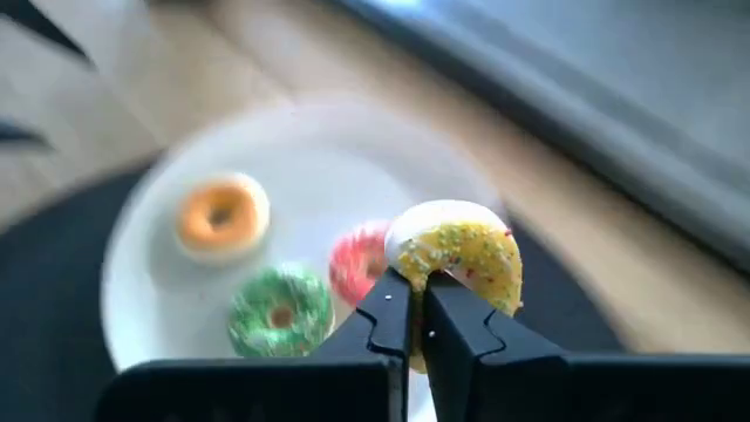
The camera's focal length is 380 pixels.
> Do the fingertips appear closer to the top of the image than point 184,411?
yes
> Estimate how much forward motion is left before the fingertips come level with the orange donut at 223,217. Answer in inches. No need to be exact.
4 in
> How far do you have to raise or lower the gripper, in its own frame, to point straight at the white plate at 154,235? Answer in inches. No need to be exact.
down by 1 in
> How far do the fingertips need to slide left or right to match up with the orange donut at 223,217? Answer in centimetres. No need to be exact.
left by 9 cm
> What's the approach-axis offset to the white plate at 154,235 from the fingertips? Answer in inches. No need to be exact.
3 in
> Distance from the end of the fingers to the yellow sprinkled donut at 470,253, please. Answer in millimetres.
19 mm
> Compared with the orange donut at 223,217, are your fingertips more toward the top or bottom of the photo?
bottom
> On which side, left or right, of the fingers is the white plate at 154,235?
left
